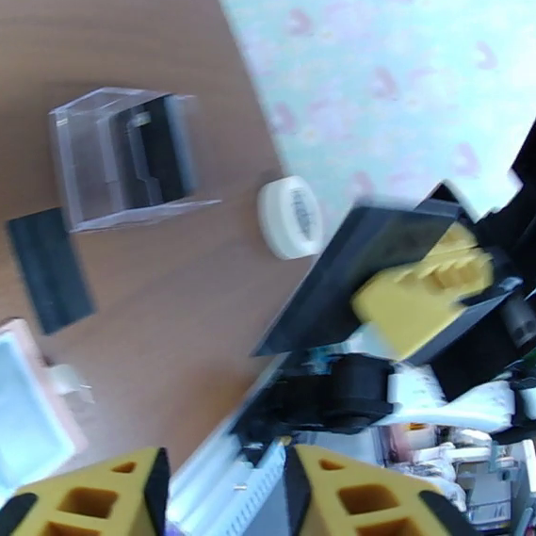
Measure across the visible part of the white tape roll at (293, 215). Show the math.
True size ≈ 11.1 cm
Edges: (282, 178), (298, 258)
Size in pixels = √((298 − 282)² + (258 − 178)²) = 82 px
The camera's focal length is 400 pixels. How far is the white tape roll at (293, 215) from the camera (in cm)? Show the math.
Depth = focal length × true size / size in pixels = 400 × 11.1 / 82 = 54.1 cm
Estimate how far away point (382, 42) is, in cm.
55.7
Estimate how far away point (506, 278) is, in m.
0.14
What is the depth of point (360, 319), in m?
0.15
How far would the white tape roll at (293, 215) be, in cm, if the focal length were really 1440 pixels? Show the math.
Depth = focal length × true size / size in pixels = 1440 × 11.1 / 82 = 194.9 cm
